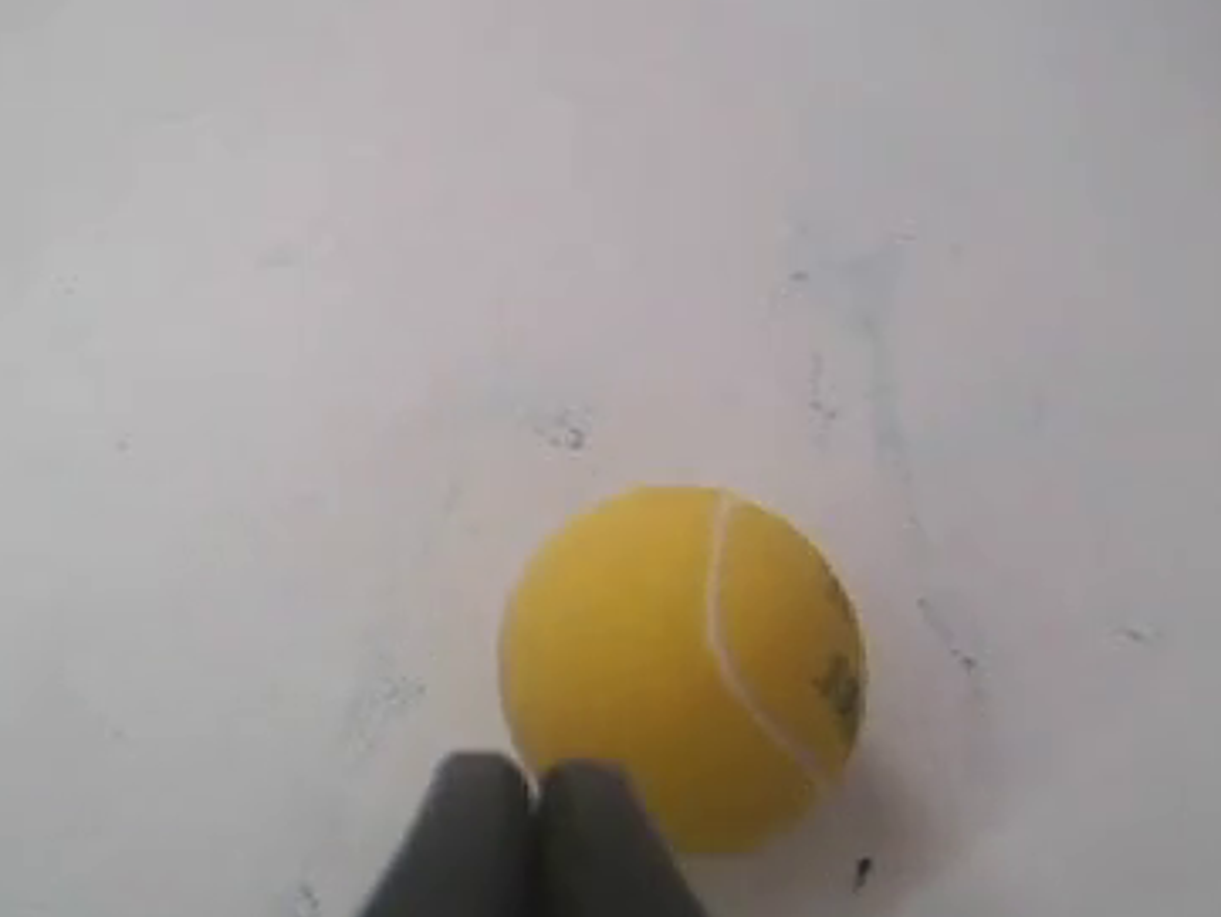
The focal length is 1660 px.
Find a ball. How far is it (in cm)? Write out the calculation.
Pixel: (681, 661)
Endpoints: (527, 571), (853, 749)
Size in pixels = √((853 − 527)² + (749 − 571)²) = 371 px
Actual size ≈ 5.9 cm
Distance from the camera = focal length × actual size / size in pixels = 1660 × 5.9 / 371 = 26.4 cm
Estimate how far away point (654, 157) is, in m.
0.34
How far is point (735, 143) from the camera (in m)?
0.35
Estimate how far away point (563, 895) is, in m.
0.10
